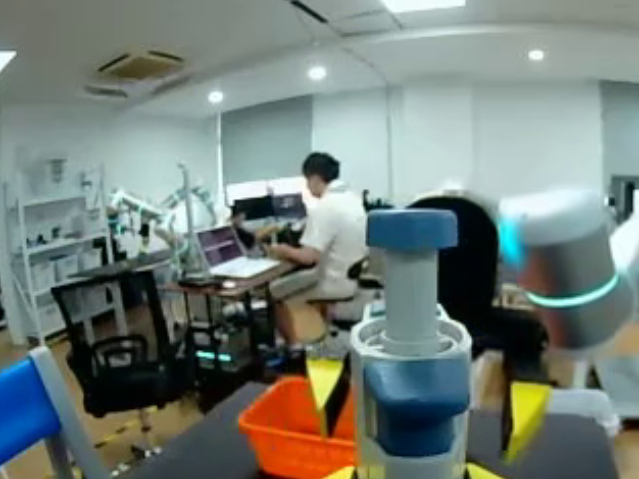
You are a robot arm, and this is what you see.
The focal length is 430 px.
Need to know the nearer one: point (611, 86) or the orange tip box at (280, 437).
The orange tip box at (280, 437).
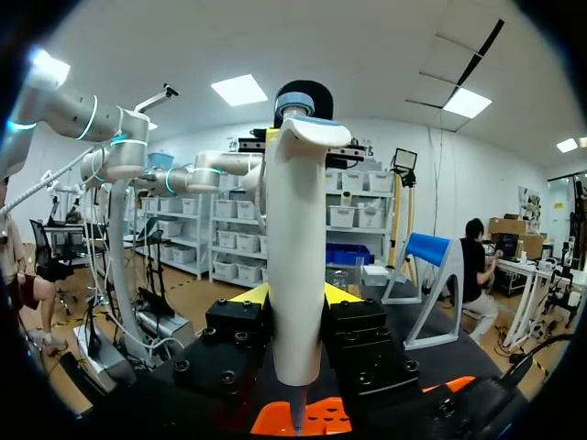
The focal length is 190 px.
Need to know the nearer one: point (392, 327) or point (204, 82).
Point (392, 327).
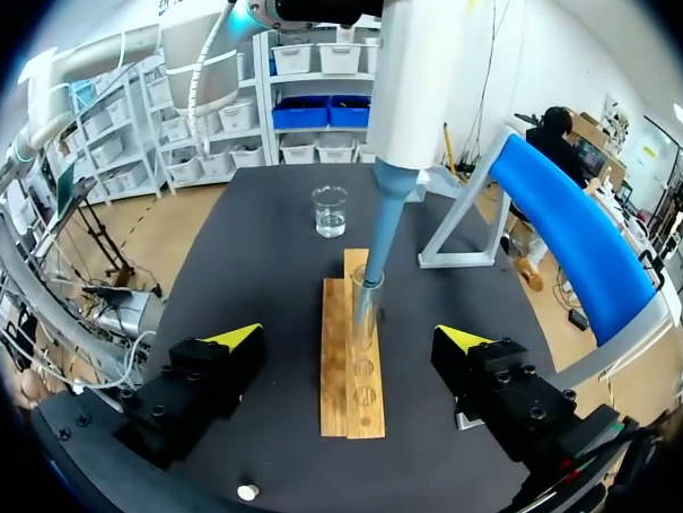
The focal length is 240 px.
Need to know the nearer one: the test tube at (367, 309) or point (242, 135).
The test tube at (367, 309).
